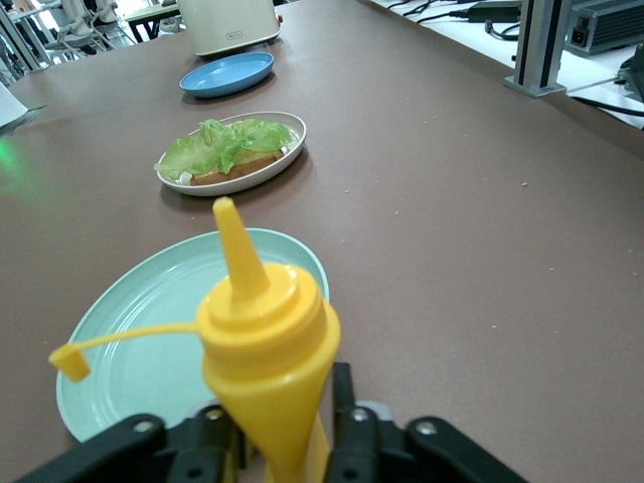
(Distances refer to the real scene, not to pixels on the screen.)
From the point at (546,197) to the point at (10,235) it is 62 cm.
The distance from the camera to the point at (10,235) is 49 cm.
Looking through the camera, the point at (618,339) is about 24 cm away.
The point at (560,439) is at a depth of 20 cm.
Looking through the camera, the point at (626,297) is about 26 cm away.
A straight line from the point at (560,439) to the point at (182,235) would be 37 cm long.
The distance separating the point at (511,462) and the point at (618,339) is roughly 11 cm.
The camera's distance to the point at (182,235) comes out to 42 cm.
